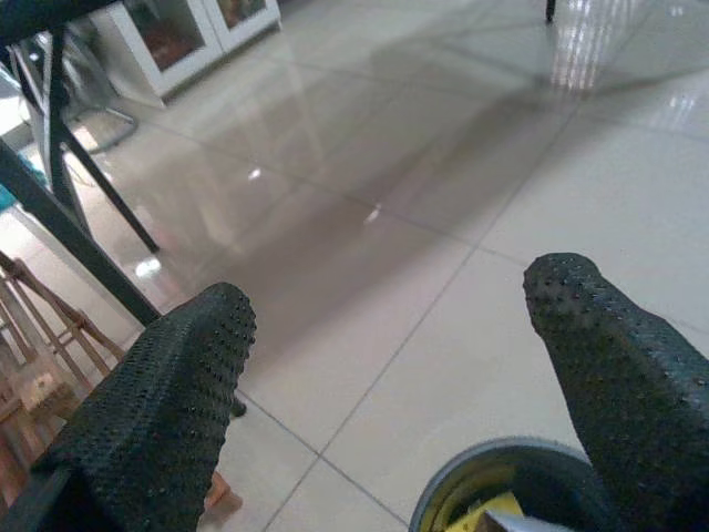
Question: How far back from the lens is the point at (661, 327)? A rough figure will do.
Answer: 7 centimeters

Question: how far away is the point at (568, 452) from the camera in this shot
A rough figure will do.
Answer: 45 centimeters

Question: Can you tell how far the point at (294, 194) is from the camera? A rough figure will do.
Answer: 113 centimeters

Question: Let me know whether the point at (225, 380) is farther from the camera than 6 centimeters.
Answer: yes

Question: Is the point at (576, 407) nearer the camera than the point at (293, 427), or is it the reverse?
Answer: the point at (576, 407)

Question: how far away is the point at (404, 303) from the point at (576, 407)
A rough figure will do.
Answer: 80 centimeters

